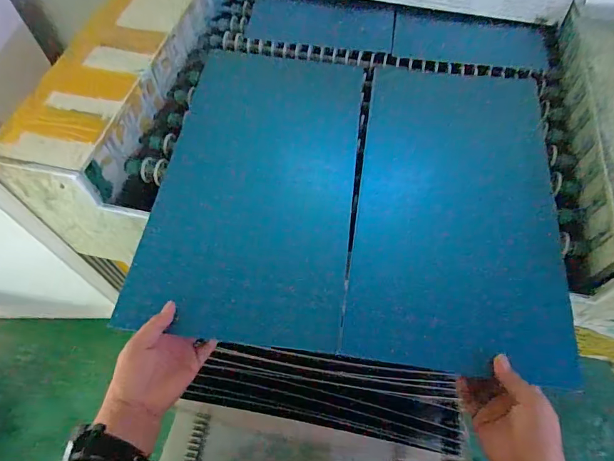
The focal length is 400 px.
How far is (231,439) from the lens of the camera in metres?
0.832

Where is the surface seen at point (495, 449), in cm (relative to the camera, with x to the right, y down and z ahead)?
(20.3, 23.5, 41.7)

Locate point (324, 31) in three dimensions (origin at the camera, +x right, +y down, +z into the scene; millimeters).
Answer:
(36, -392, 802)

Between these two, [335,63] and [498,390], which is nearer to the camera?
[498,390]

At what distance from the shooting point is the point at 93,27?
2.299 ft

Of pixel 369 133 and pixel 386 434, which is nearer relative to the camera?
pixel 386 434

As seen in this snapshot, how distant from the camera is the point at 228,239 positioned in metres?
0.637

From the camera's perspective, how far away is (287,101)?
2.437ft

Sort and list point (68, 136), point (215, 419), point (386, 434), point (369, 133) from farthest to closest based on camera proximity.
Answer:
point (215, 419) → point (369, 133) → point (386, 434) → point (68, 136)

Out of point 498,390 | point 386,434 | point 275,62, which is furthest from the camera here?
point 275,62

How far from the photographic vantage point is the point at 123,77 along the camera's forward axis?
62.4 centimetres

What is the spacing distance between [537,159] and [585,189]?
8.2cm

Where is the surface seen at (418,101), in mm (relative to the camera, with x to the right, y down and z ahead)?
(203, -234, 729)

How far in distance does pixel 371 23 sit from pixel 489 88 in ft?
0.876

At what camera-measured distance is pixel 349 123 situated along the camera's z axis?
0.725 metres

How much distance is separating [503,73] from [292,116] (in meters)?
0.399

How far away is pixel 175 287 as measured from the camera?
0.571m

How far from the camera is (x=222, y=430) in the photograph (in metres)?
0.841

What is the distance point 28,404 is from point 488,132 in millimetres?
1643

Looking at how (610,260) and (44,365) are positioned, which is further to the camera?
(44,365)

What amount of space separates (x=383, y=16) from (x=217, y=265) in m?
0.598

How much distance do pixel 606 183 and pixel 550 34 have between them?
41.7cm

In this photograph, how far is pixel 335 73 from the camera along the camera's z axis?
76.3cm
